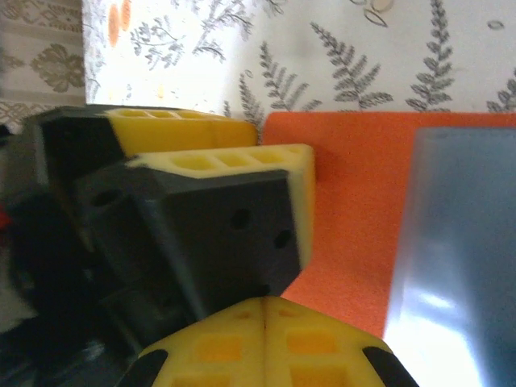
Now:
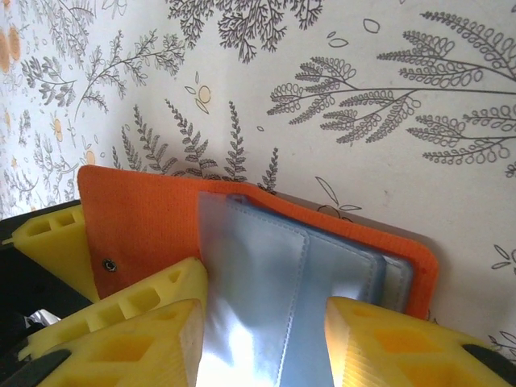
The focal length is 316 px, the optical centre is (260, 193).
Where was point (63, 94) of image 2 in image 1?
[171, 54]
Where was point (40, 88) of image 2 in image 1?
[147, 53]
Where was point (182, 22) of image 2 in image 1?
out of view
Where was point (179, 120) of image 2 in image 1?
[331, 47]
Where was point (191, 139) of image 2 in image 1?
[349, 70]
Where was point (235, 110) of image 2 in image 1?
[441, 7]
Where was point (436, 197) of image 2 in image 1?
out of view
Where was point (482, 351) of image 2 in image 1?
on the gripper
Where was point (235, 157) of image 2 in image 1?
[430, 82]
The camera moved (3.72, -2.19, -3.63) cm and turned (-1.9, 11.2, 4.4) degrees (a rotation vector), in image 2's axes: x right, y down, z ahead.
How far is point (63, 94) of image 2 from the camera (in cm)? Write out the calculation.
In image 1: (171, 54)
Lens distortion: small
Corrected for the turn = (171, 54) rotated by (1.9, -11.2, -4.4) degrees = (85, 39)
Shift in y = 39 - 94 = -55 px
Pixels from centre = 39 - 193 = -154 px
Depth = (focal length * move down - pixels from centre * move ahead) / shift = (316 * (-2.19) - (-154) * (-3.63)) / (-55) = (-692.04 - 559.02) / (-55) = -1251.06 / (-55) = 22.7 cm
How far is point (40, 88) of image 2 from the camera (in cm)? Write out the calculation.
In image 1: (147, 53)
Lens distortion: small
Corrected for the turn = (147, 53) rotated by (1.9, -11.2, -4.4) degrees = (56, 38)
Shift in y = 38 - 88 = -50 px
Pixels from centre = 38 - 193 = -155 px
Depth = (focal length * move down - pixels from centre * move ahead) / shift = (316 * (-2.19) - (-155) * (-3.63)) / (-50) = (-692.04 - 562.65) / (-50) = -1254.69 / (-50) = 25.1 cm
